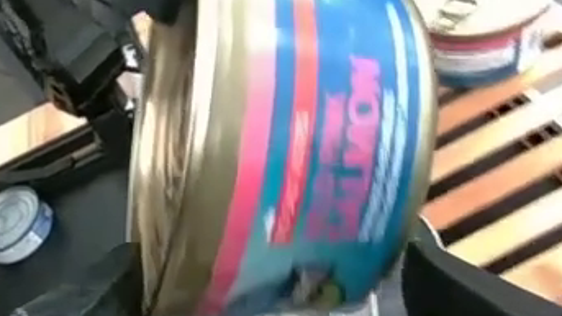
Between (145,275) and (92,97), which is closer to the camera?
(145,275)

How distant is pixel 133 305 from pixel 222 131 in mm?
35

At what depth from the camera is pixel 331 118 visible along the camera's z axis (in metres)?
0.10

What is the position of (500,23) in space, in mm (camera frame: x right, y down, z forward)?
(115, -70, 294)

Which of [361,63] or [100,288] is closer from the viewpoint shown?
[100,288]

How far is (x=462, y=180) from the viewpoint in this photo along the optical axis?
306 millimetres

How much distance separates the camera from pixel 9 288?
0.55 m

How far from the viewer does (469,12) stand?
0.31 m

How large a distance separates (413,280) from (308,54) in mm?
47

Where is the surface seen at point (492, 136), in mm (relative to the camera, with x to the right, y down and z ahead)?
(115, -11, 303)

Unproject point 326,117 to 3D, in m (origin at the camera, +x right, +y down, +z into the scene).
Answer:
(0.008, -0.007, 0.095)

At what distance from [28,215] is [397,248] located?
1.822 ft

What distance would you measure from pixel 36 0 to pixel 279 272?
1.607ft

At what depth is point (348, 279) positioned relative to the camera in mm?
108

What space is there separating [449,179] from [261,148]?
240 mm

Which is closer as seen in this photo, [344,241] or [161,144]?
[344,241]

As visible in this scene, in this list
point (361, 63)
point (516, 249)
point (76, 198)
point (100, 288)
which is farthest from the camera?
point (76, 198)

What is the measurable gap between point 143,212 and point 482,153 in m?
0.22

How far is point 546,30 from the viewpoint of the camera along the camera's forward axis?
1.120 ft

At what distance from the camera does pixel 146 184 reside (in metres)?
0.13

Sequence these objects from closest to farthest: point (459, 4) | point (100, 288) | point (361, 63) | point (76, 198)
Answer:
1. point (100, 288)
2. point (361, 63)
3. point (459, 4)
4. point (76, 198)

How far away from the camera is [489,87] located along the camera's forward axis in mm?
324

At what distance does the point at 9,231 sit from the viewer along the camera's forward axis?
561mm
